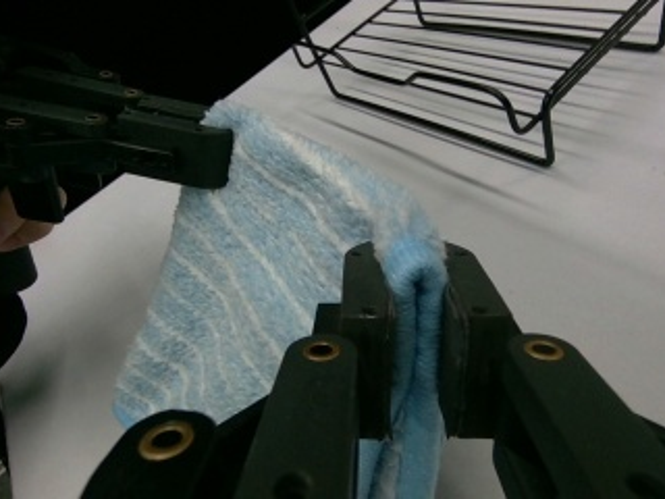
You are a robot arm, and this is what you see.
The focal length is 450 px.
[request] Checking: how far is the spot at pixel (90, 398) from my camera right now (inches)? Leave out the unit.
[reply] 10.3
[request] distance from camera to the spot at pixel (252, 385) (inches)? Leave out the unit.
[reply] 6.4
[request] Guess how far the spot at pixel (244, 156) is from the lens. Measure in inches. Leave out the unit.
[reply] 6.8
